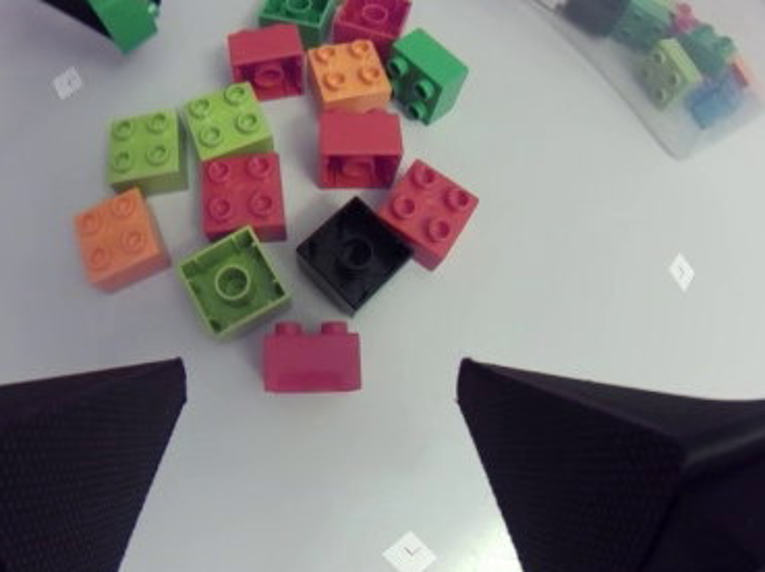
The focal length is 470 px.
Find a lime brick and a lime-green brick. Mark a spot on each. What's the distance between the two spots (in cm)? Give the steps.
Lime brick: pixel (229, 129), depth ≈ 19.0 cm
Lime-green brick: pixel (233, 284), depth ≈ 17.8 cm
Offset across the image ≈ 6.4 cm
Depth offset = 19.0 - 17.8 = 1.2 cm
Distance = sqrt(offset across the image^2 + depth offset^2) = sqrt(6.4^2 + 1.2^2) = 6.5 cm
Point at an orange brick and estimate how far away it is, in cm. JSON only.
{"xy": [123, 251], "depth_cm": 17.2}
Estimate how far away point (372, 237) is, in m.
0.181
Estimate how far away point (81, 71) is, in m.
0.222
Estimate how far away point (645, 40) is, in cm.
18.9
